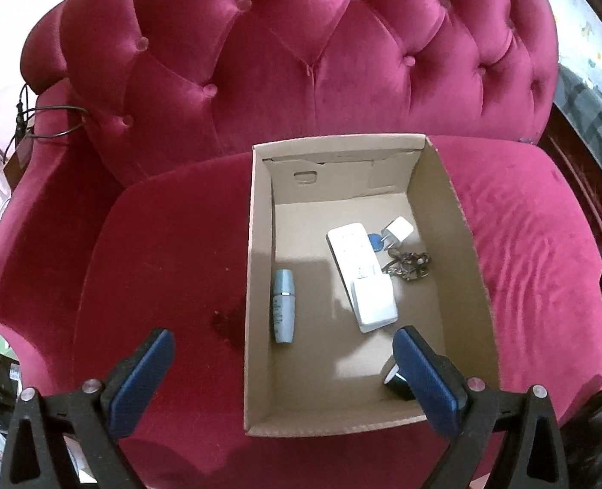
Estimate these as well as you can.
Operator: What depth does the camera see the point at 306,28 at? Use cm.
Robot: 31.2 cm
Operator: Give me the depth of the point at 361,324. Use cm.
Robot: 27.0 cm
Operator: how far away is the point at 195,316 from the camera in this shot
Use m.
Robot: 0.323 m
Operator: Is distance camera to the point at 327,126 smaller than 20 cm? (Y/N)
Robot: N
